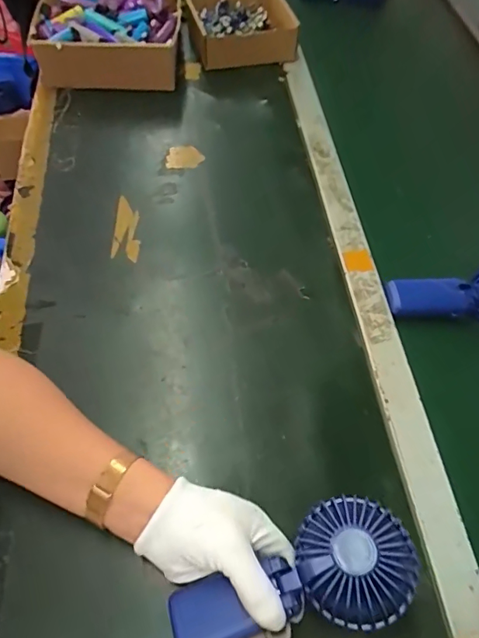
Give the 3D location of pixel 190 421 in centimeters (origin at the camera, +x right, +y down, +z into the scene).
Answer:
(-4.8, 10.0, 43.4)

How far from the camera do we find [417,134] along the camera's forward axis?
1.195 metres

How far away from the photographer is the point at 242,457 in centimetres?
42.2

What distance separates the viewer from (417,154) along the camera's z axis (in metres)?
1.230

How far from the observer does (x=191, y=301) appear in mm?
502

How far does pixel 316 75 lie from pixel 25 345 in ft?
3.065

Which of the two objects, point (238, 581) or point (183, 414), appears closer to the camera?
point (238, 581)

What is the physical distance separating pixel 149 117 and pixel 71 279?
0.980 ft

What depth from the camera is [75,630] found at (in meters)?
0.346

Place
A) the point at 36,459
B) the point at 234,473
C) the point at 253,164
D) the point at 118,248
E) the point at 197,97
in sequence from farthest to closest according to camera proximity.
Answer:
the point at 197,97 > the point at 253,164 > the point at 118,248 > the point at 234,473 > the point at 36,459

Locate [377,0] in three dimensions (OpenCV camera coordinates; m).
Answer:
(0.280, -0.651, 0.923)

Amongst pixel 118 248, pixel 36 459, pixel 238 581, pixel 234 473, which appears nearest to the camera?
pixel 238 581

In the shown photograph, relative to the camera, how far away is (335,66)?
1.050 metres

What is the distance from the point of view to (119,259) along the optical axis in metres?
0.528

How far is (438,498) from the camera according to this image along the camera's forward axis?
41.0cm

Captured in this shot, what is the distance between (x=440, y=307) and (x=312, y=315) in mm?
143

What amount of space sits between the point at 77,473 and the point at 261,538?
0.492ft

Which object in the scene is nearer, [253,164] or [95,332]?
[95,332]

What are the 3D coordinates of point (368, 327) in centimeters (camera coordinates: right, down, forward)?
(14.4, 0.9, 50.1)

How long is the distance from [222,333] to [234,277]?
0.245 feet

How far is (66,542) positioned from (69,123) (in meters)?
0.539

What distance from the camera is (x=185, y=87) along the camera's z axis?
70.3 cm

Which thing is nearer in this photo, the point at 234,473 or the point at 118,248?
the point at 234,473
